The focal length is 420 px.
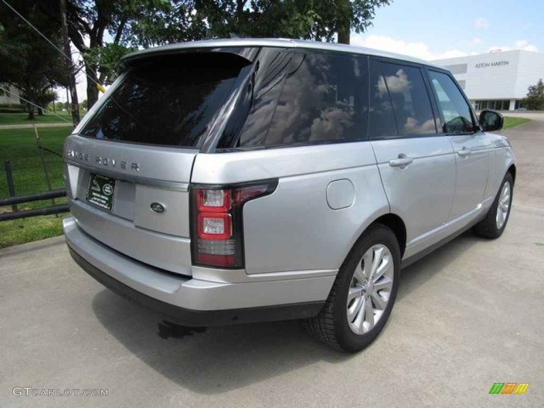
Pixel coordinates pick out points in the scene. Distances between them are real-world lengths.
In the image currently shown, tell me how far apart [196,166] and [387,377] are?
1.73 metres

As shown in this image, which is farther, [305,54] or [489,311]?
[489,311]

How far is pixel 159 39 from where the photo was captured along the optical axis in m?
6.20

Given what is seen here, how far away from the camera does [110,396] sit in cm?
239

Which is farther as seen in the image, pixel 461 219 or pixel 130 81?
pixel 461 219

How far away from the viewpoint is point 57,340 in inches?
115

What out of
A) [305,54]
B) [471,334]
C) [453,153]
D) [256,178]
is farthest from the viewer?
[453,153]

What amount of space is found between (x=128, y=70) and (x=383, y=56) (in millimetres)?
1845

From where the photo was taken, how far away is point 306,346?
2875mm

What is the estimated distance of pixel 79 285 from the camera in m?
3.79

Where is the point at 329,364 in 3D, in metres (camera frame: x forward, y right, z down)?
(2.69, 0.37, 1.03)

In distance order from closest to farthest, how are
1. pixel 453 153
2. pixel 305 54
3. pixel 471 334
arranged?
pixel 305 54, pixel 471 334, pixel 453 153

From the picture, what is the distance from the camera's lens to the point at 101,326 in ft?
10.2

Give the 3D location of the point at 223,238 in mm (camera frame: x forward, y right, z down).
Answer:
(2051, -236, 168)

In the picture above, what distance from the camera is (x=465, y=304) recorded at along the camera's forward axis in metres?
3.51

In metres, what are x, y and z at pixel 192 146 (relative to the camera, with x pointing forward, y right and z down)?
(2.14, -0.41, -0.30)

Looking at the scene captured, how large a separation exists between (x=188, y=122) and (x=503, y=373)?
96.3 inches

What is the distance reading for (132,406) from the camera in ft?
7.54

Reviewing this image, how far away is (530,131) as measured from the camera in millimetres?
22641

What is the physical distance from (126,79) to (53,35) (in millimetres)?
18199

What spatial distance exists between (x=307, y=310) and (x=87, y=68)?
18.6ft

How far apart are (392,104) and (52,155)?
12.7 meters

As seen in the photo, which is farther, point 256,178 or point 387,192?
point 387,192
